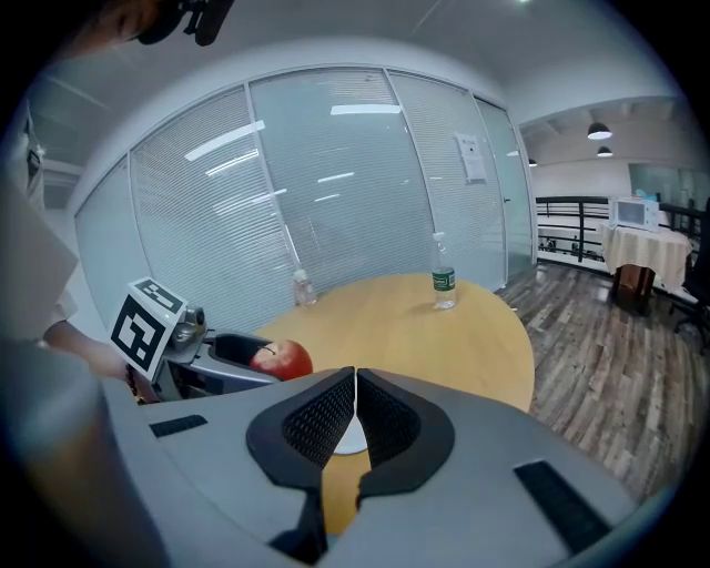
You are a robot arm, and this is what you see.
Q: Next, the distance between the surface at (479, 263) and the apple near (282, 356). (Unit: cm) Digits only.
A: 185.4
Q: Looking at this photo, what's the depth of the surface at (272, 302), in cm? Digits only.
A: 101.9
Q: how far away is the apple near (282, 356) from the camera in this shot
(Unit: cm) Digits only.
A: 17.1
